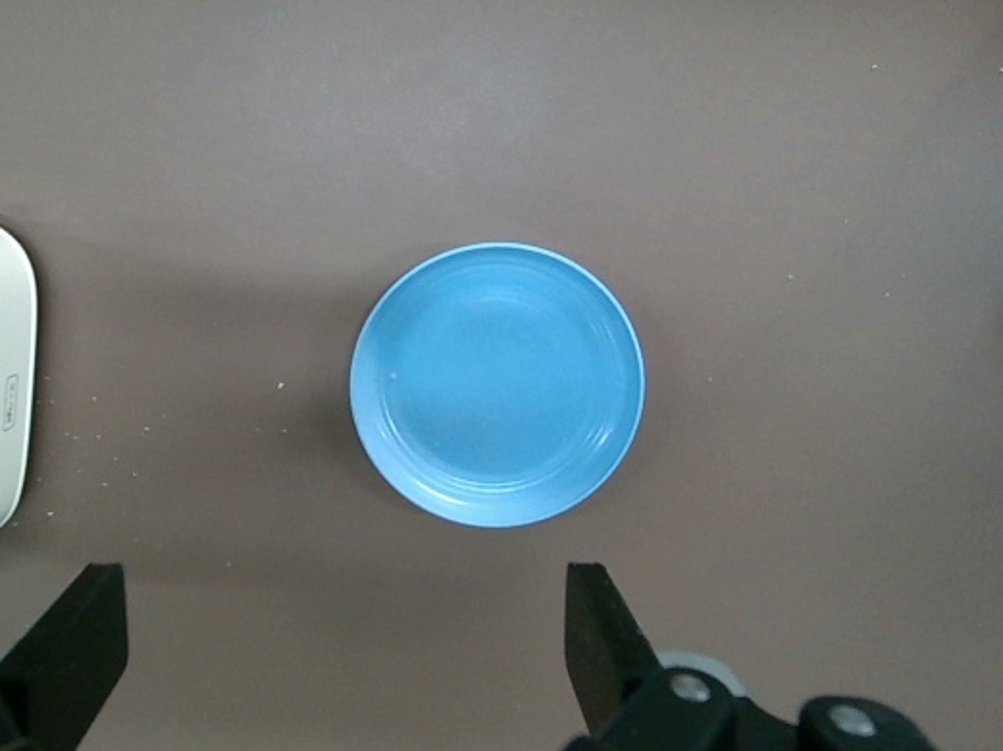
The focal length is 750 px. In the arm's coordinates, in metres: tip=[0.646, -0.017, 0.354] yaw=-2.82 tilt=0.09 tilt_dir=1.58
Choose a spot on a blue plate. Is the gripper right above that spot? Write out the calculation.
Blue plate: pixel (497, 374)
Where the gripper would land: (394, 302)
Gap right in the picture ≈ 0.071 m
Gap up in the picture ≈ -0.054 m
Picture right, in the arm's axes = (cos(yaw), sin(yaw)) = (cos(-2.82), sin(-2.82)) = (-0.949, -0.316)
Picture up, in the arm's axes = (-sin(yaw), cos(yaw)) = (0.316, -0.949)
Move = gap right × picture right + gap up × picture up = 0.071 × (-0.949, -0.316) + (-0.054) × (0.316, -0.949) = (-0.084, 0.029) m
New position = tip + move = (0.646, -0.017) + (-0.084, 0.029) = (0.562, 0.012) m
Length of the move = √((-0.084)² + 0.029²) = 0.089 m
Lined up (within 0.02 m)? 0.089 ≥ 0.02, so no
